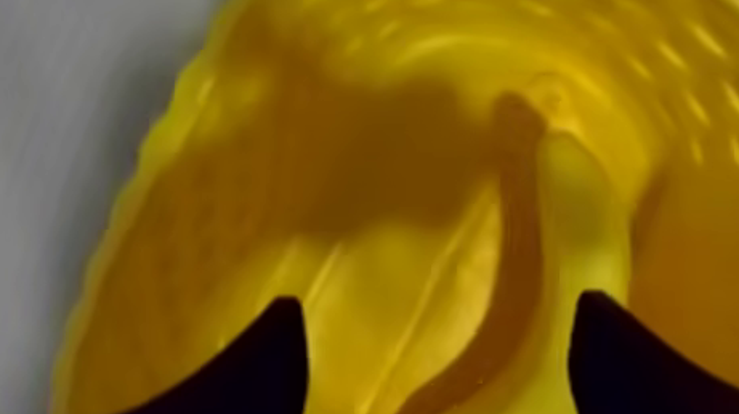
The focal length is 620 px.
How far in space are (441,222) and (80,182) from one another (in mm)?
172

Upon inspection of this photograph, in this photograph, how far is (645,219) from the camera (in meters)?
0.25

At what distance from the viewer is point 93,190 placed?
0.28 m

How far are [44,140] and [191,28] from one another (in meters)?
0.10

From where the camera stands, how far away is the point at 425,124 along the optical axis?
255 mm

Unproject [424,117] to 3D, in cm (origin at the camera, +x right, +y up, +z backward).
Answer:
(2.2, 3.7, -25.6)

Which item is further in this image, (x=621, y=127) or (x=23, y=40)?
(x=23, y=40)

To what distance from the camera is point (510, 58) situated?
249mm

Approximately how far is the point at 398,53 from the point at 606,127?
0.306 feet

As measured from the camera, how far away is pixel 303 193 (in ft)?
0.86

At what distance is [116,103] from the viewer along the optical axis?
0.27 m

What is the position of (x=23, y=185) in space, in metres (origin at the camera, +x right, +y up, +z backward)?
(-0.178, 0.010, -0.281)

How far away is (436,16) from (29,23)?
0.21 metres

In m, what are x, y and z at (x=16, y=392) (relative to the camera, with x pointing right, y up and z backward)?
(-0.192, -0.099, -0.284)

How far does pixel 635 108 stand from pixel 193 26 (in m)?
0.20

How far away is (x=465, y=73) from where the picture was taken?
0.830 ft

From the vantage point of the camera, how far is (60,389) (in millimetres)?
275

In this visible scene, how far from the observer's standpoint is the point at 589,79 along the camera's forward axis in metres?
0.24

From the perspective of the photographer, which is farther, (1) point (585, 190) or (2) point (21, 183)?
(2) point (21, 183)

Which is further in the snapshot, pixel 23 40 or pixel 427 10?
pixel 23 40

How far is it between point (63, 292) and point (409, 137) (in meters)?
0.18
